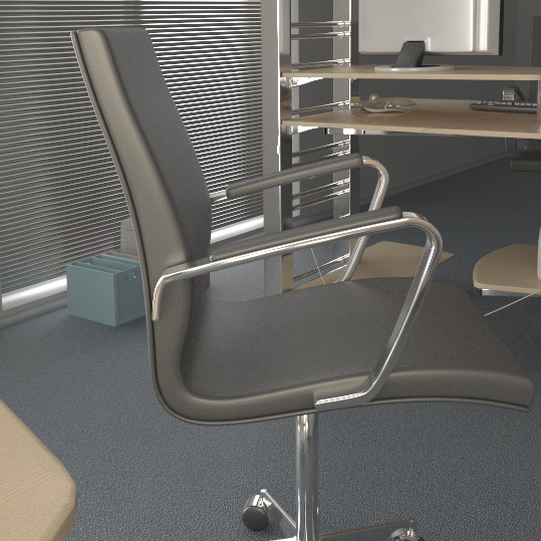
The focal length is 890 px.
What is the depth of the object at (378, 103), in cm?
321.7
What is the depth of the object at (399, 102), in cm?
337.5
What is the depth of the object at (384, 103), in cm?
311.1
